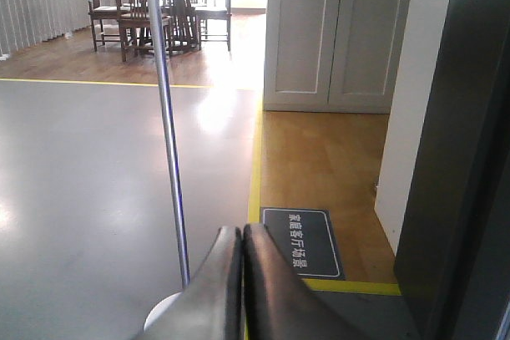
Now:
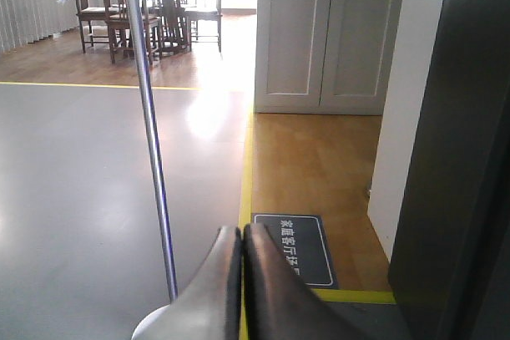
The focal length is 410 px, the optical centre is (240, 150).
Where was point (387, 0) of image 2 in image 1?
out of view
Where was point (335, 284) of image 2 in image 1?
[341, 275]
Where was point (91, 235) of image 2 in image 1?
[105, 226]
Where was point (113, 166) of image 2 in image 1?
[126, 161]
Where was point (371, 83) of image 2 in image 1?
[380, 82]
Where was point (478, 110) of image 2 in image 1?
[481, 104]
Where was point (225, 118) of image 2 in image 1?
[234, 115]
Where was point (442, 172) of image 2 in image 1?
[447, 165]
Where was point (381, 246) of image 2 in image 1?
[387, 240]
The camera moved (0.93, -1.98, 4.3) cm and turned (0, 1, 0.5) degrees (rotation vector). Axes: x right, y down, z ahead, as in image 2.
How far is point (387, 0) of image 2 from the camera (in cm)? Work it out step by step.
Same point in image 1: out of view, so can't triangulate
Depth: about 259.9 cm
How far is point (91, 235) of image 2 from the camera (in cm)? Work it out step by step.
Same point in image 1: (105, 226)
Lens distortion: small
Without the rotation = (105, 226) rotated by (0, -1, -0.5) degrees = (98, 228)
Disparity in x = 98 - 91 = 7 px, too small to triangulate
Depth: about 164.0 cm
